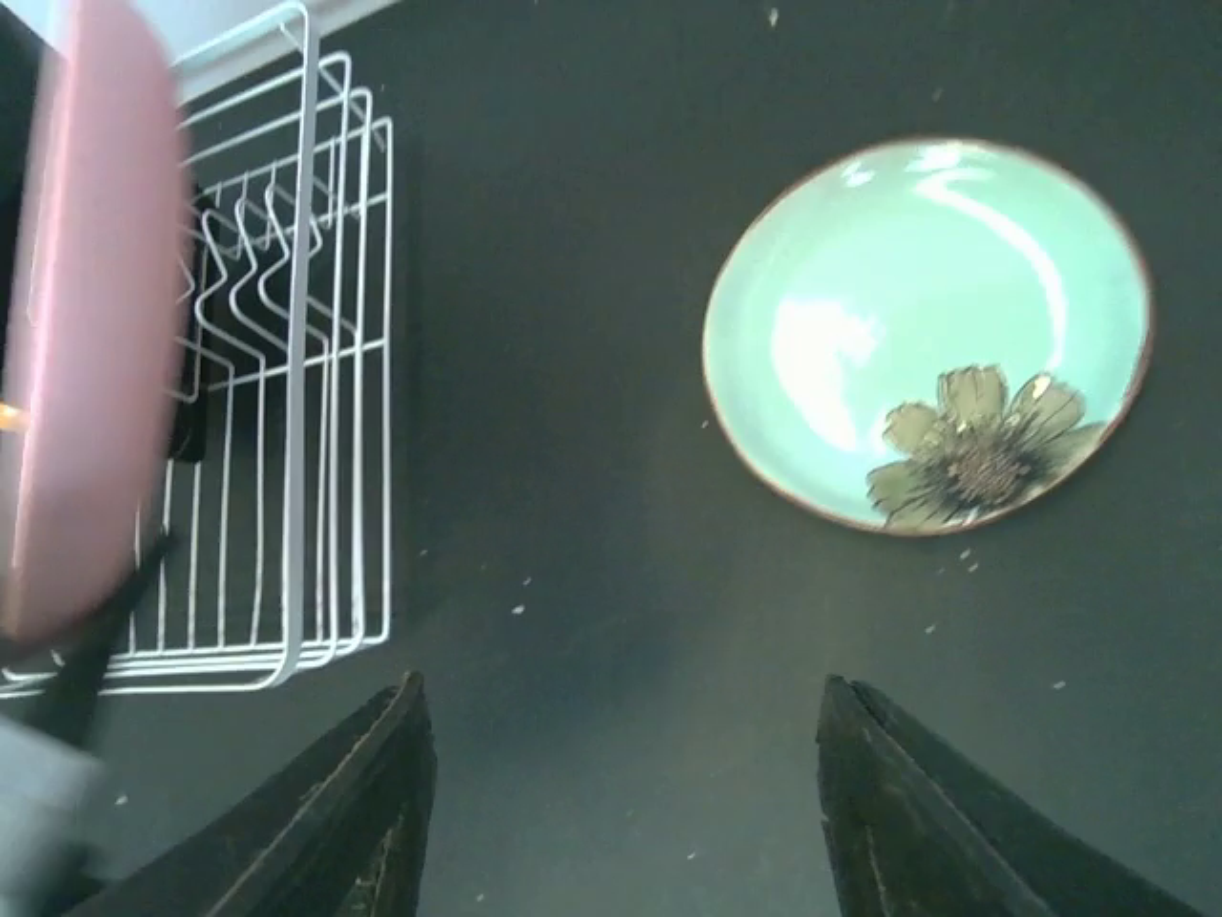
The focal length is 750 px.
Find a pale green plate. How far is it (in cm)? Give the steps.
Location: (927, 325)
Opposite edges: (841, 161), (1015, 507)
Apparent span = √((1015 − 841)² + (507 − 161)²) = 387 px
Real span ≈ 19.5 cm
Depth = focal length × real span ÷ apparent span = 750 × 19.5 ÷ 387 = 37.8 cm
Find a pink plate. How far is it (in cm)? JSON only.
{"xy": [96, 319], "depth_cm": 15.3}
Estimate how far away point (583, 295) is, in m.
0.463
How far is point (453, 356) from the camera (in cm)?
49.6
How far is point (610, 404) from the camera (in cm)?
44.2
